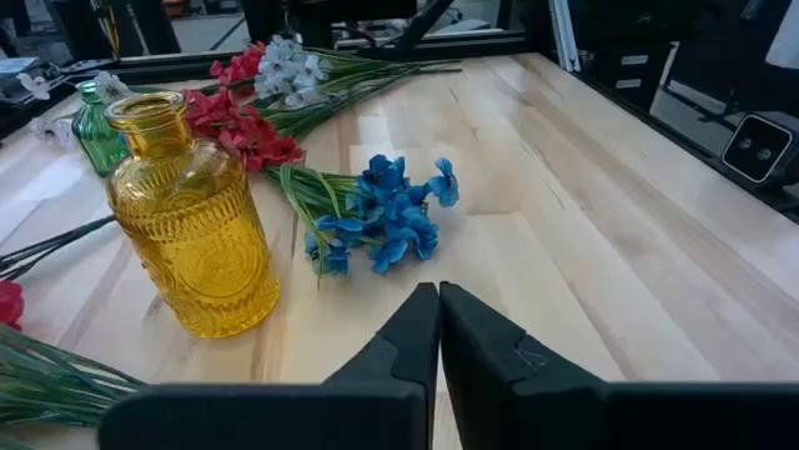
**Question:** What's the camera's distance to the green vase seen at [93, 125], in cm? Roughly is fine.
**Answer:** 37 cm

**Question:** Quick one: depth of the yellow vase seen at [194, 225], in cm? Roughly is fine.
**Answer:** 19 cm

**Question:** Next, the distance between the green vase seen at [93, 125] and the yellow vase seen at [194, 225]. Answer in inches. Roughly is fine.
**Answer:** 11 in

